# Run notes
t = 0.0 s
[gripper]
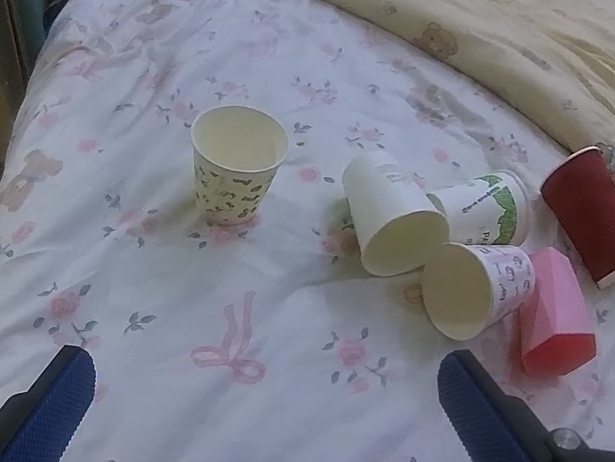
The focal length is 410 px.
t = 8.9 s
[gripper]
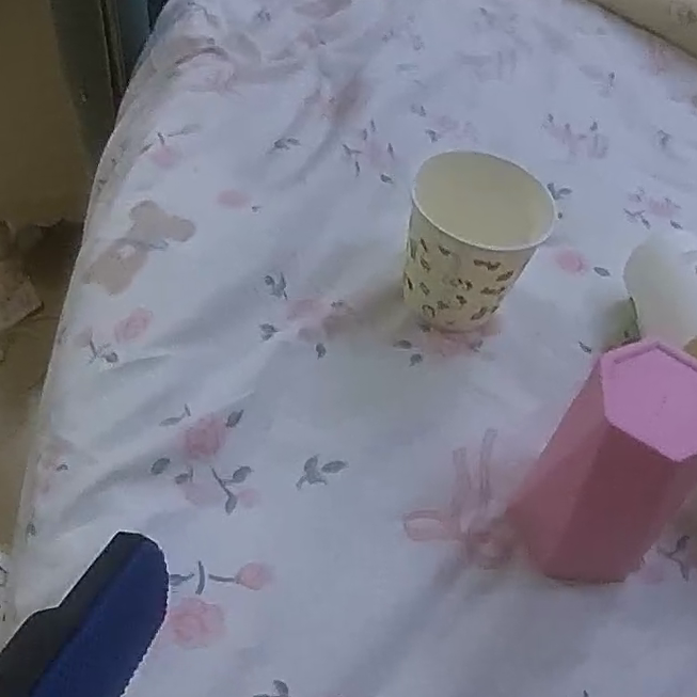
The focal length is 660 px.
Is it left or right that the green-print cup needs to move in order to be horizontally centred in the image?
left
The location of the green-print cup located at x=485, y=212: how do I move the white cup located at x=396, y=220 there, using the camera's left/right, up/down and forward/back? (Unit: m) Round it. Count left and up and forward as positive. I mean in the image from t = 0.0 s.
[-0.08, 0.01, 0.02]
